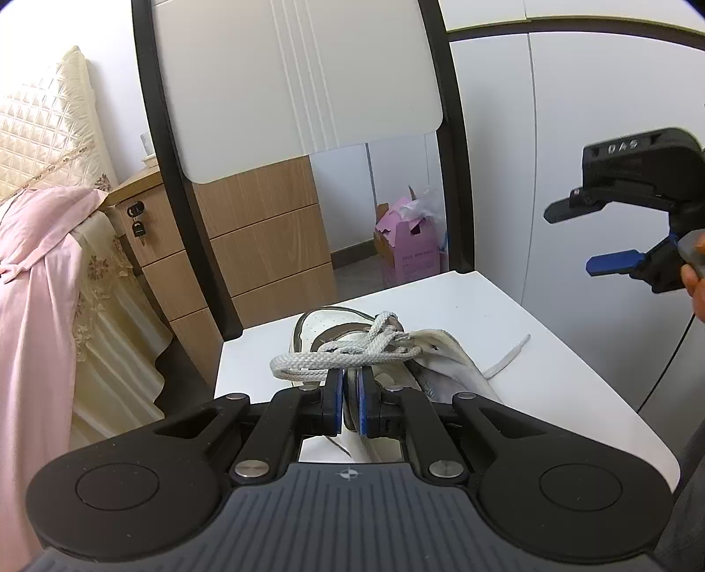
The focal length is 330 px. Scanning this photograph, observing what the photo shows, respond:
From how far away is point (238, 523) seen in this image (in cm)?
4.3

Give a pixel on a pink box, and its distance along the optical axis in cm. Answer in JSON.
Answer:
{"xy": [407, 246], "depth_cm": 84.1}

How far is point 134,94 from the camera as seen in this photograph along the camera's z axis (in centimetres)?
70.4

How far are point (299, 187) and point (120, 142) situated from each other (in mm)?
668

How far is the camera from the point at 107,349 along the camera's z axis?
1.664 feet

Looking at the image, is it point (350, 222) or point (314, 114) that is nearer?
point (314, 114)

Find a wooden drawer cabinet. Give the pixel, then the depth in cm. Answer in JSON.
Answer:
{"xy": [264, 246], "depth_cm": 67.5}

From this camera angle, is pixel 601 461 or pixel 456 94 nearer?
pixel 601 461

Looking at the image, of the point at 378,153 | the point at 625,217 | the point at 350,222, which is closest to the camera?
the point at 625,217

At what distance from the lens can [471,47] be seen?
47.4cm

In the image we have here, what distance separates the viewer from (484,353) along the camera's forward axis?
297mm

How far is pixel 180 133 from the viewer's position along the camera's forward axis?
28.4 centimetres

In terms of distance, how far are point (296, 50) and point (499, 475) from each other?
1.220 feet

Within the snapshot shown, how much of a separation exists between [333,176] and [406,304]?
2.878 ft

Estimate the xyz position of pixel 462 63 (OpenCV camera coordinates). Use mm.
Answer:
(231, -471, 521)

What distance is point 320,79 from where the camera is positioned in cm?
29.2

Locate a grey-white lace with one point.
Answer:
(308,362)

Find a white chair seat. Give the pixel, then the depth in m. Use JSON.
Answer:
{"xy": [550, 352], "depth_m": 0.277}

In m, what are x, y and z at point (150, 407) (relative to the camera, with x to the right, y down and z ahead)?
(-0.402, 0.229, 0.554)

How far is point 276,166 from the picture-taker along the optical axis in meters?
0.602

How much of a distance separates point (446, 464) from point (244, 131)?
0.340 meters
